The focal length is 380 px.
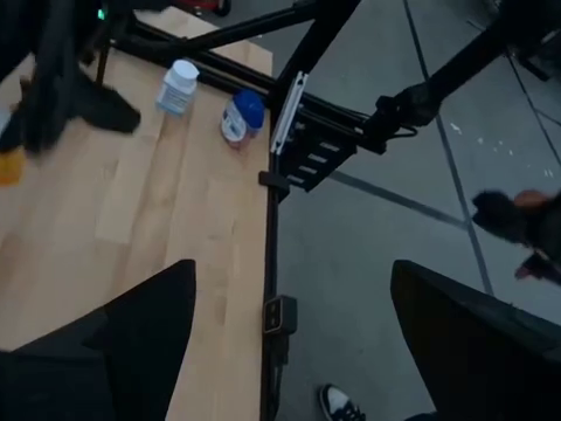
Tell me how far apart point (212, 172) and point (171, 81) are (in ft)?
0.512

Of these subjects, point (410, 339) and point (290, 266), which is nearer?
point (410, 339)

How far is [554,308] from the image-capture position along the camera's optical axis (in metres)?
2.529

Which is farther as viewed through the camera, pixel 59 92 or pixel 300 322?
pixel 300 322

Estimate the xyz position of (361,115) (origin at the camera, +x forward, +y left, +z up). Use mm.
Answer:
(898, -189, 223)

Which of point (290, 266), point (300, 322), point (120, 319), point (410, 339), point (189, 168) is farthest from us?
point (290, 266)

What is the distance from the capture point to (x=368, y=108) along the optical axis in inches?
104.50

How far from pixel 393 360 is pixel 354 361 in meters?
0.219

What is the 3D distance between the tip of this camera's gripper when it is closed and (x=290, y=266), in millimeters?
1583

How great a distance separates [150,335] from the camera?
0.235 ft

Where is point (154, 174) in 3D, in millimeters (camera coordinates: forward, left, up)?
(565, 191, 54)

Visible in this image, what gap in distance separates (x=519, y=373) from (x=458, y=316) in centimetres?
1.6

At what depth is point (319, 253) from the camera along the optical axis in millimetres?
1795

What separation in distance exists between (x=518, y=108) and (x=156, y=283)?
4.809m

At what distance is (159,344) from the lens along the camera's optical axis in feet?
0.252

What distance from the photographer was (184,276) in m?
0.092

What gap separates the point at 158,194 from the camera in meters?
0.551

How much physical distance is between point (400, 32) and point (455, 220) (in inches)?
80.31

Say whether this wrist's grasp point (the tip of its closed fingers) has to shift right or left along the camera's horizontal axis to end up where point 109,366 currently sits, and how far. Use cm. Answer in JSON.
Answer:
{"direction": "left", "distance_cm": 3.2}

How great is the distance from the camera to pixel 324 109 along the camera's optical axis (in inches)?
32.74

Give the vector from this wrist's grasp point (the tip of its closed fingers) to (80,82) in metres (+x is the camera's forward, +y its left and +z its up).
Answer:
(0.144, 0.143, 0.108)

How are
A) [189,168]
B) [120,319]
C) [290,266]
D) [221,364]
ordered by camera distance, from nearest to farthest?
[120,319] < [221,364] < [189,168] < [290,266]

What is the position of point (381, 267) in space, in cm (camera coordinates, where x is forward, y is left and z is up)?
(195.5, -51.3, -29.0)

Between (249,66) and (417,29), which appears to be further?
(417,29)

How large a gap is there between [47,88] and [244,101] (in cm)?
38.8

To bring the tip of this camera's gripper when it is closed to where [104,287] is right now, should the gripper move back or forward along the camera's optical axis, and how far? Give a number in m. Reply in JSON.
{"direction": "forward", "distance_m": 0.343}

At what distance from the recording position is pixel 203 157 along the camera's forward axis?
0.627 m
